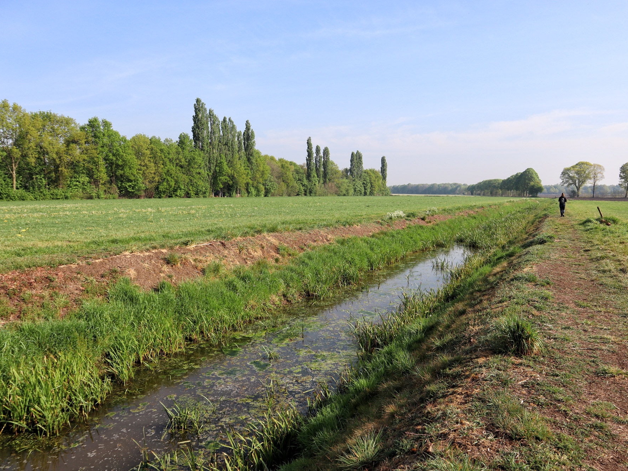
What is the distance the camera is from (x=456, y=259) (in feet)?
60.6

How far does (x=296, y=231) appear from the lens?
1709 cm

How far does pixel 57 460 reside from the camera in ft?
16.0

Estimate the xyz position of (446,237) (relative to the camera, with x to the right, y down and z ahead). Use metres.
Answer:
(10.09, 0.20, 24.46)

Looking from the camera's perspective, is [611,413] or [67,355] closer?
[611,413]

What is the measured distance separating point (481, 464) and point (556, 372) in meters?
2.35

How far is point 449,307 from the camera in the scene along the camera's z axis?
9.00m

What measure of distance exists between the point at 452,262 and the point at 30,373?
17.3m

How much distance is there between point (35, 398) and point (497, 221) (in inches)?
1379

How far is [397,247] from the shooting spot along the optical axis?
19.2 m

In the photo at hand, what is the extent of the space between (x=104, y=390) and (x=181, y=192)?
255 feet

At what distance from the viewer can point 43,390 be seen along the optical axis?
547 cm

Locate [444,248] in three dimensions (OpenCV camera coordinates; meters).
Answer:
(9.22, 0.94, 22.72)

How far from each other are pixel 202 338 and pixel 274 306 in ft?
9.30

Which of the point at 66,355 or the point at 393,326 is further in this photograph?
the point at 393,326

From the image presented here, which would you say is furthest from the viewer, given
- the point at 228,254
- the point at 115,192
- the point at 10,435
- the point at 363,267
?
the point at 115,192

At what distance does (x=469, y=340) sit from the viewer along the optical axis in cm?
580

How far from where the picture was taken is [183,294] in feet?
31.9

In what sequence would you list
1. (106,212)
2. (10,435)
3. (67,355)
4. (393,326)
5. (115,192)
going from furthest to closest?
(115,192)
(106,212)
(393,326)
(67,355)
(10,435)

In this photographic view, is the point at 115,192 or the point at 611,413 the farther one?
the point at 115,192

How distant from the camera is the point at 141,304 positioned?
347 inches

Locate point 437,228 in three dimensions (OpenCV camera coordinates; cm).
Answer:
(996, -55, 2581)

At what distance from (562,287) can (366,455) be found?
25.3ft
